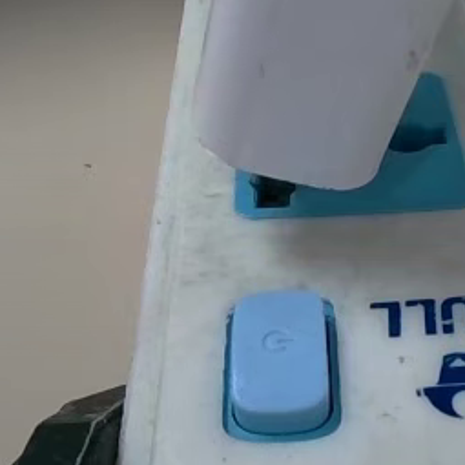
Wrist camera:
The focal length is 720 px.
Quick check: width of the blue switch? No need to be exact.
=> about 12 mm
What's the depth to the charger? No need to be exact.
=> about 72 mm
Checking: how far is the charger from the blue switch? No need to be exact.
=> about 34 mm
